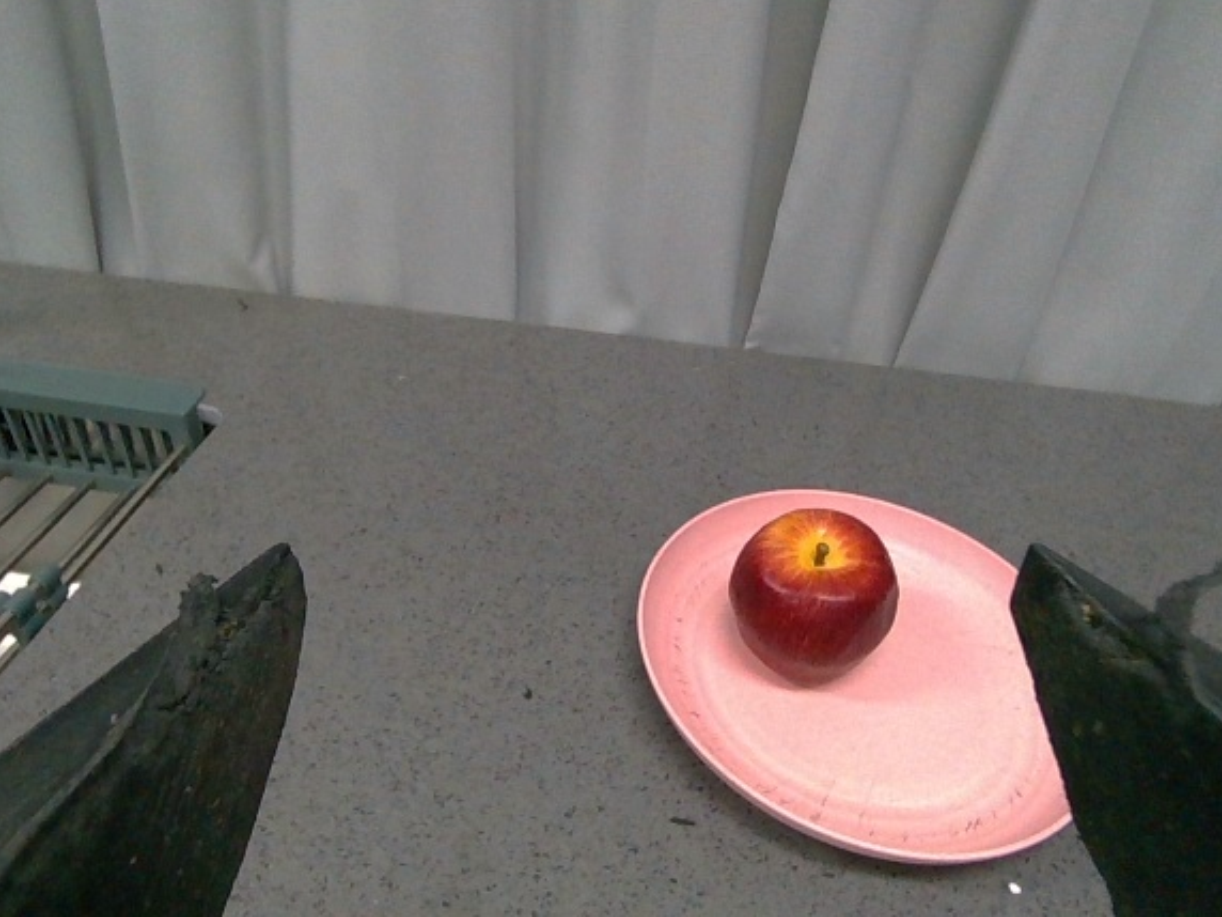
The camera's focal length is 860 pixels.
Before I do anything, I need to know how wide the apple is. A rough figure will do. 8cm
